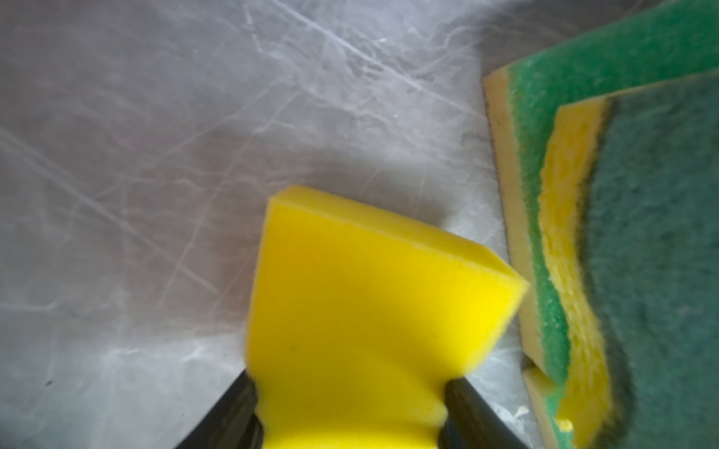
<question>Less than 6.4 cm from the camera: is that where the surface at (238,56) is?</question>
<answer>no</answer>
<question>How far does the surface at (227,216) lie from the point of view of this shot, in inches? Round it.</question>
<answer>Around 4 in.</answer>
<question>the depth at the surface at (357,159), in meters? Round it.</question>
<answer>Roughly 0.09 m from the viewpoint.</answer>
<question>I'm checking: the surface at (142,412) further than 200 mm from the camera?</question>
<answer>no</answer>
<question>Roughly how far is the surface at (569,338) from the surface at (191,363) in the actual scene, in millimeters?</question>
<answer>About 155 mm apart.</answer>
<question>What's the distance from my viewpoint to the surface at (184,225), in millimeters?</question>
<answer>The camera is 97 mm from the surface at (184,225).</answer>
